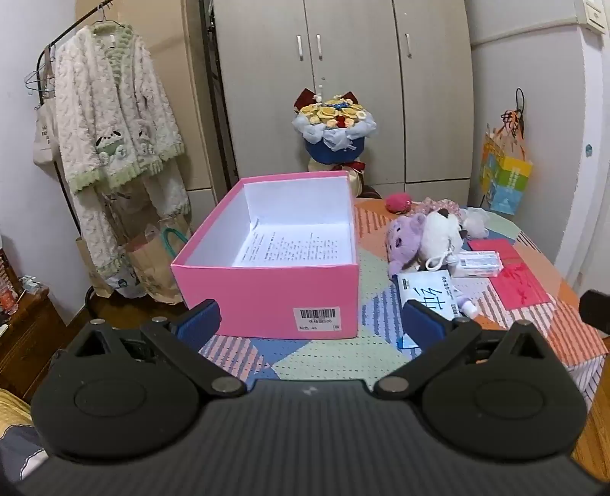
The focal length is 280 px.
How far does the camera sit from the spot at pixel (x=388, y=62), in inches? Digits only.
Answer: 36.6
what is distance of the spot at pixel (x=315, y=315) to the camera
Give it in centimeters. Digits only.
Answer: 29.5
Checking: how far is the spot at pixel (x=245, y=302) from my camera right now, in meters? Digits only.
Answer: 0.295
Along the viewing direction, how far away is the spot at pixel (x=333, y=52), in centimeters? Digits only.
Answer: 91.5
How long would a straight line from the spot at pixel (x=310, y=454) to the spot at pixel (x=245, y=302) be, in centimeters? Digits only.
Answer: 26.6
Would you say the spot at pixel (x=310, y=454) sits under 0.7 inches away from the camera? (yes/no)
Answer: no
